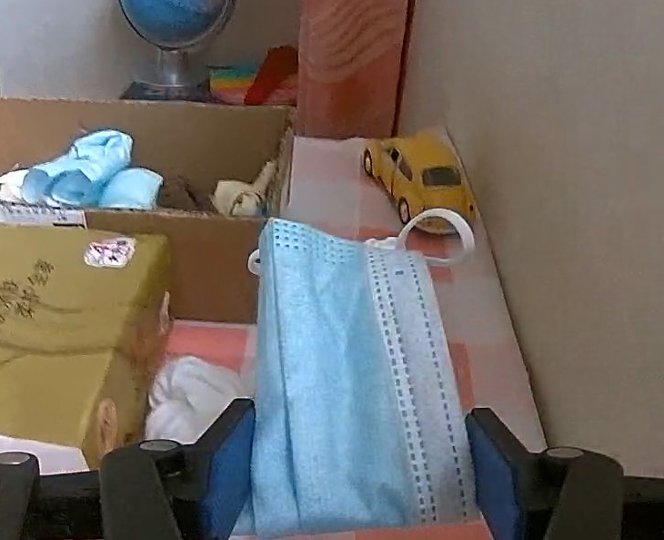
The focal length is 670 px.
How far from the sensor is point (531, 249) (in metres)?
0.35

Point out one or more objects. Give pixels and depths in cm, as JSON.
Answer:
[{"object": "gold tissue pack", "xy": [25, 339], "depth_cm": 23.7}, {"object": "cardboard box", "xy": [15, 212], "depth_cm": 31.2}]

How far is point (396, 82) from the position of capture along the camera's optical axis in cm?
94.2

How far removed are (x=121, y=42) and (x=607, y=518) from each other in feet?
4.59

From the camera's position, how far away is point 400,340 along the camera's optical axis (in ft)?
0.46

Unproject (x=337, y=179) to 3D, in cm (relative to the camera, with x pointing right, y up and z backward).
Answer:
(0.4, 6.6, -49.6)

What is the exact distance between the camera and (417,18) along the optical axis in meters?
0.82

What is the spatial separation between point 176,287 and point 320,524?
8.94 inches

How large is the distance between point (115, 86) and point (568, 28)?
3.986 feet

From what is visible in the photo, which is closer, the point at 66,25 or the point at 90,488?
the point at 90,488

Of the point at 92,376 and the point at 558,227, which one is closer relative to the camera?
the point at 92,376

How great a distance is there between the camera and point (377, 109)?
0.96 meters

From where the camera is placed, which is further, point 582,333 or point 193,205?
point 193,205

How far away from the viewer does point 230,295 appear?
33.8 centimetres

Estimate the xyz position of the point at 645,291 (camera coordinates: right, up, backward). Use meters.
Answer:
(0.111, -0.008, -0.222)

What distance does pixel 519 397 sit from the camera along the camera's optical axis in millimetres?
315

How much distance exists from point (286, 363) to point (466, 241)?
0.30 metres

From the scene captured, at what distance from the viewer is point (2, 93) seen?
1339mm
